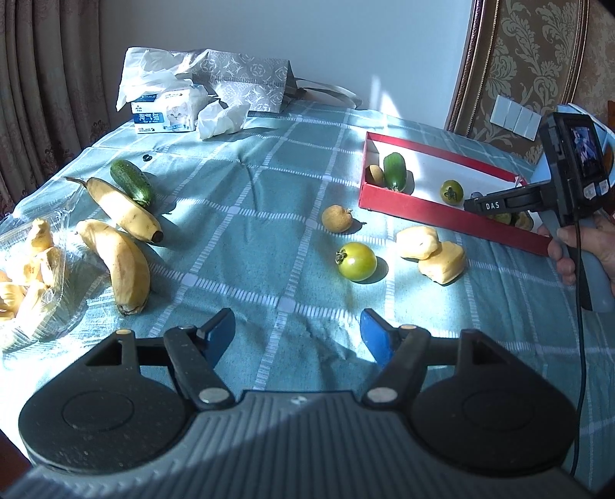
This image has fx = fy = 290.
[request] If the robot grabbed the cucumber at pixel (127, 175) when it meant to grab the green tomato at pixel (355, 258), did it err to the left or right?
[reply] Left
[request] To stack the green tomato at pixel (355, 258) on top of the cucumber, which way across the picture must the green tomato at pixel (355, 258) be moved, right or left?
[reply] Left
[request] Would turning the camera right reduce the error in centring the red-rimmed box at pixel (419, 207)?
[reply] Yes
